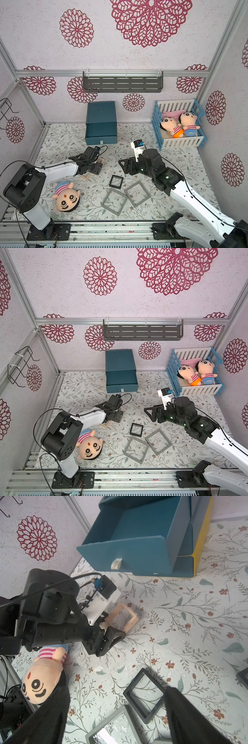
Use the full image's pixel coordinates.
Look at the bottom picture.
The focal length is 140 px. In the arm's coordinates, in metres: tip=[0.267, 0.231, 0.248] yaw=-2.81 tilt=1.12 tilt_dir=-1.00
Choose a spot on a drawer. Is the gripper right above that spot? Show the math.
Drawer: pixel (126, 552)
Spot straight below the gripper: (172, 711)
Error right in the image ≈ 0.000 m
Error up in the image ≈ 0.201 m
Image right, in the arm's axes = (cos(yaw), sin(yaw)) = (cos(-2.81), sin(-2.81)) = (-0.946, -0.326)
Image up, in the arm's axes = (-sin(yaw), cos(yaw)) = (0.326, -0.946)
Move = error right * image right + error up * image up = 0.000 * (-0.946, -0.326) + 0.201 * (0.326, -0.946) = (0.066, -0.190) m
Target = tip + move = (0.267, 0.231) + (0.066, -0.190) = (0.333, 0.041) m
Length of the move = sqrt(0.066^2 + (-0.190)^2) = 0.201 m
Lined up (within 0.02 m)? 0.201 >= 0.02, so no
